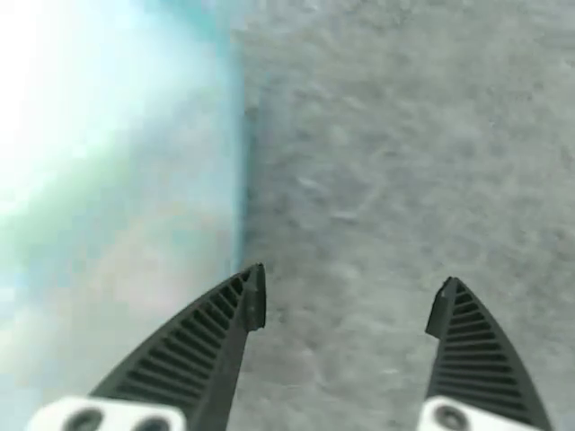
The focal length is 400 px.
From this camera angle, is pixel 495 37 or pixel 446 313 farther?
pixel 495 37

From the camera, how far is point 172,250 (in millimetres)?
202

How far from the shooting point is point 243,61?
0.213m

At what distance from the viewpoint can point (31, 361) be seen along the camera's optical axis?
0.654ft

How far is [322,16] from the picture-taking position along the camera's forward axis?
0.214m

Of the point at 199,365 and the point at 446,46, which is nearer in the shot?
the point at 199,365

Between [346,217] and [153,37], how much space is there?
137 millimetres

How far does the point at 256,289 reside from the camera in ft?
0.402

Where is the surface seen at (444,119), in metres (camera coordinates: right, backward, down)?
(0.079, -0.219, -0.052)

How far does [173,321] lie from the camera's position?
101mm

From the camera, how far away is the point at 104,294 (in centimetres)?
20.0

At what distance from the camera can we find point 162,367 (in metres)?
0.088

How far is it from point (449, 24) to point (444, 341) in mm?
184

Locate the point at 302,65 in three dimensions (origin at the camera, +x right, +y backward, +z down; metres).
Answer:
(0.003, -0.214, -0.080)

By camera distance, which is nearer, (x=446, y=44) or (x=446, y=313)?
(x=446, y=313)

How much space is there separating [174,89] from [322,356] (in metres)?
0.162

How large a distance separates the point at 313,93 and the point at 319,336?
0.130m

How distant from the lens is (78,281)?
0.654ft

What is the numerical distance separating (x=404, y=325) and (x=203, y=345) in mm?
152

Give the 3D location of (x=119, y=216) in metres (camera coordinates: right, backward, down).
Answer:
(-0.087, -0.199, 0.000)

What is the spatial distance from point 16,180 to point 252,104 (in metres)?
0.120
